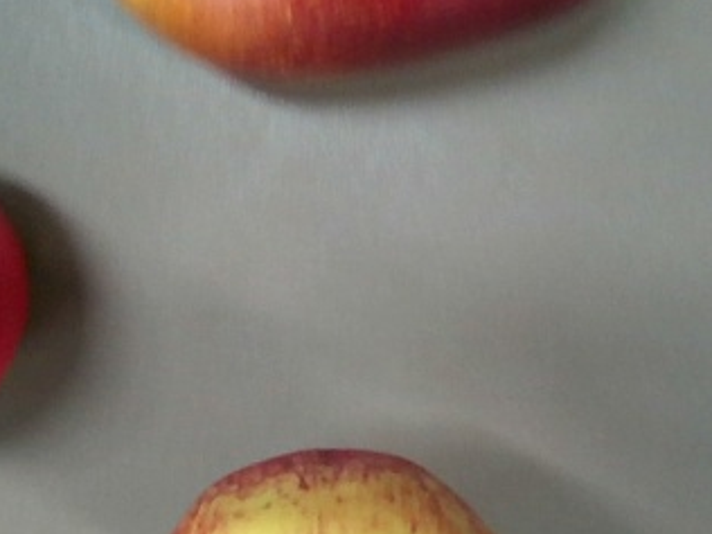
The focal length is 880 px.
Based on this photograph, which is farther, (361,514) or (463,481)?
(463,481)

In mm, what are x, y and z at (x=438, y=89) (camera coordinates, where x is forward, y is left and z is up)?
(227, -21, 44)

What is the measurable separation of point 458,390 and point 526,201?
0.171ft

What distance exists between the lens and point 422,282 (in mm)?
229

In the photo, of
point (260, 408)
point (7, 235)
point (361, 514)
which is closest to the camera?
point (361, 514)

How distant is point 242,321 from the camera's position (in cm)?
23.7

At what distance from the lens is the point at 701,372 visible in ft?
0.720

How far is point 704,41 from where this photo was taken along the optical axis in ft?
0.710

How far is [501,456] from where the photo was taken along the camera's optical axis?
228mm

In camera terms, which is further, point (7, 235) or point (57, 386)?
point (57, 386)

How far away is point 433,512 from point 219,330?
11.5 centimetres

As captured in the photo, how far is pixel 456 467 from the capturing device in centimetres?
23.0

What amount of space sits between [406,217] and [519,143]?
0.111ft

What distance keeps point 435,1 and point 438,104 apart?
4.6 cm

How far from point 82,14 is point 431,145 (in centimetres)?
9.9

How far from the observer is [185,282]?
9.41 inches

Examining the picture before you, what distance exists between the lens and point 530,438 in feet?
0.743

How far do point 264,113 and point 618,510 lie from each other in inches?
5.50

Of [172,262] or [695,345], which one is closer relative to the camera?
[695,345]

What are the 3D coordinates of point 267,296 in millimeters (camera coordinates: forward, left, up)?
(236, 24, -8)

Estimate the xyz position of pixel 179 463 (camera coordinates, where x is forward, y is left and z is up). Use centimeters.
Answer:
(24.2, 5.0, -5.5)

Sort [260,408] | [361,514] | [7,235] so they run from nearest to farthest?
[361,514]
[7,235]
[260,408]

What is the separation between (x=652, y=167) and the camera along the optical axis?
21.9cm
